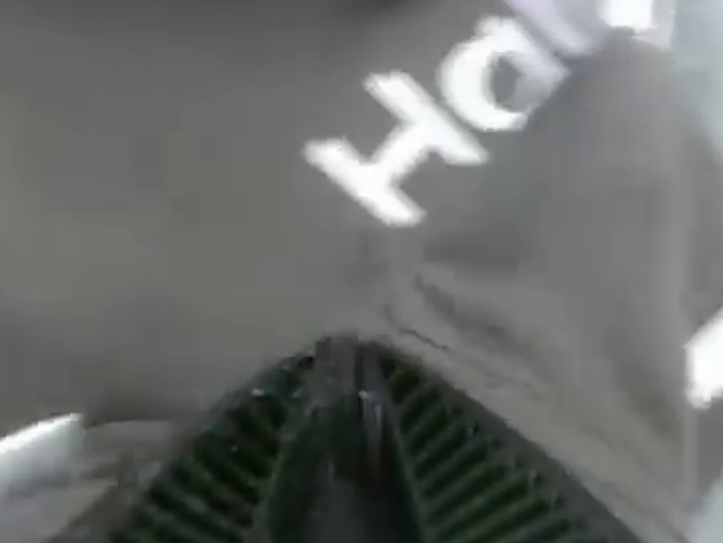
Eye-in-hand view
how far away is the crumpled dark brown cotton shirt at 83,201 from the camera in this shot 135 mm
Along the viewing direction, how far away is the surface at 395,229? 141 mm
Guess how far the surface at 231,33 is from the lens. 129 mm
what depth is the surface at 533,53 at 132 mm
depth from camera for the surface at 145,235 137 mm
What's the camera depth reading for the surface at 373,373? 127 mm
